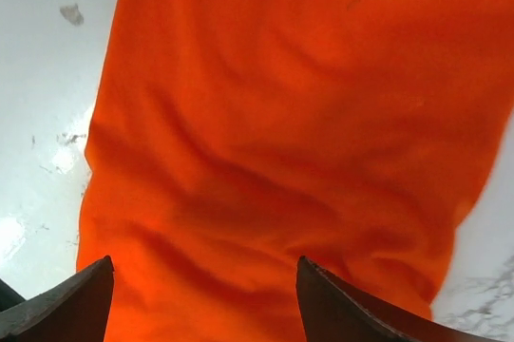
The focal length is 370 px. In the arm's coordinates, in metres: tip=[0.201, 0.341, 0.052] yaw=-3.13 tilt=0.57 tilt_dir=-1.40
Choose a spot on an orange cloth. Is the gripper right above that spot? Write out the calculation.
Orange cloth: pixel (274, 125)
Spot straight below the gripper: (210, 239)
Gap right in the image ≈ 0.029 m
Gap up in the image ≈ 0.054 m
Image right, in the arm's axes = (cos(yaw), sin(yaw)) = (cos(-3.13), sin(-3.13)) = (-1.000, -0.012)
Image up, in the arm's axes = (-sin(yaw), cos(yaw)) = (0.012, -1.000)
Move = gap right * image right + gap up * image up = 0.029 * (-1.000, -0.012) + 0.054 * (0.012, -1.000) = (-0.028, -0.054) m
New position = tip + move = (0.201, 0.341) + (-0.028, -0.054) = (0.173, 0.287) m
Distance to move = sqrt((-0.028)^2 + (-0.054)^2) = 0.061 m
Lined up (within 0.02 m)? 0.061 >= 0.02, so no
